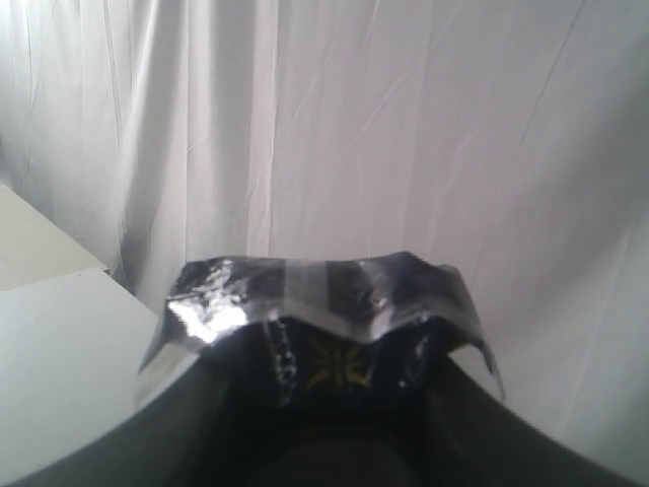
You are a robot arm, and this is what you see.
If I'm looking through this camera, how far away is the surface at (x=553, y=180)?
Roughly 531 mm.
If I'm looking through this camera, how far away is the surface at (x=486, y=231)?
Roughly 594 mm.
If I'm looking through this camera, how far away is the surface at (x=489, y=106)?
Roughly 563 mm.
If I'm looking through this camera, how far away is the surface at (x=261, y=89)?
Roughly 811 mm.
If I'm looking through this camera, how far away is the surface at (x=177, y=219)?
Roughly 1099 mm.
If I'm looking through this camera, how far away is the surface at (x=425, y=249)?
Roughly 659 mm.
